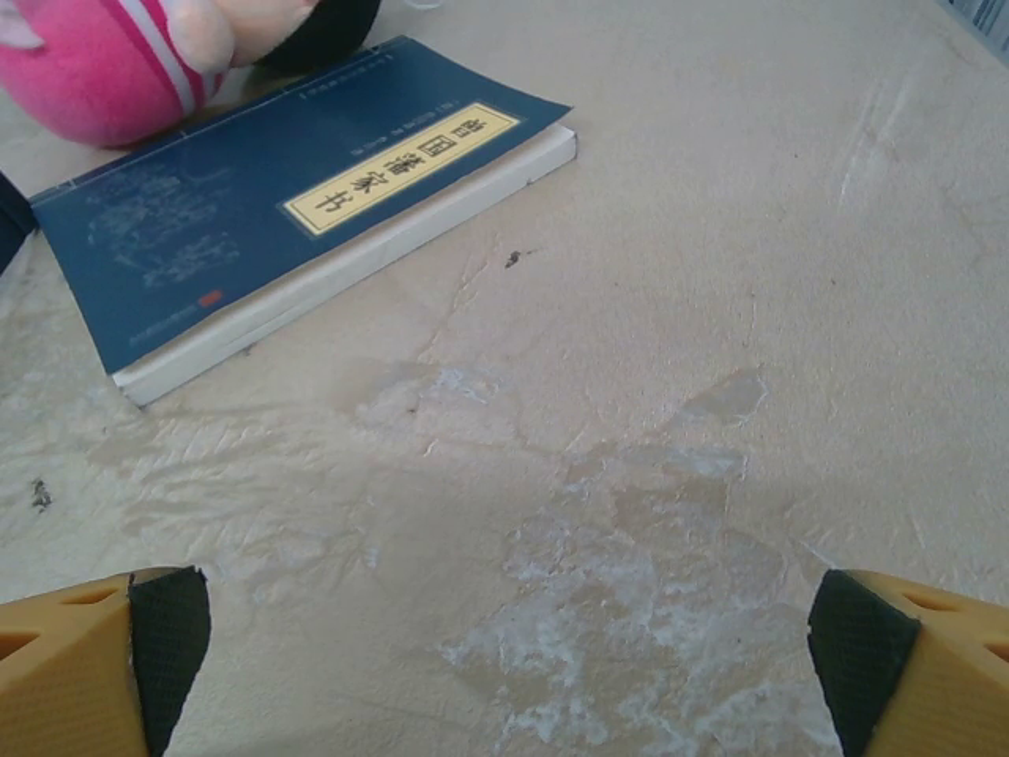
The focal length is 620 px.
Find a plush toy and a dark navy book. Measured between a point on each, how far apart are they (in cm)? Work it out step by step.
Plush toy: pixel (106, 71), depth ≈ 21.9 cm
Dark navy book: pixel (166, 235), depth ≈ 22.2 cm
Gap in the image plane ≈ 6.2 cm
Depth gap = 22.2 - 21.9 = 0.3 cm
Straight-line distance = sqrt(gap in the image plane^2 + depth gap^2) = sqrt(6.2^2 + 0.3^2) = 6.2 cm
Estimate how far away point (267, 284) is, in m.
0.20
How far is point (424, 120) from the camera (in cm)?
25.1
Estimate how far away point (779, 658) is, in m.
0.14
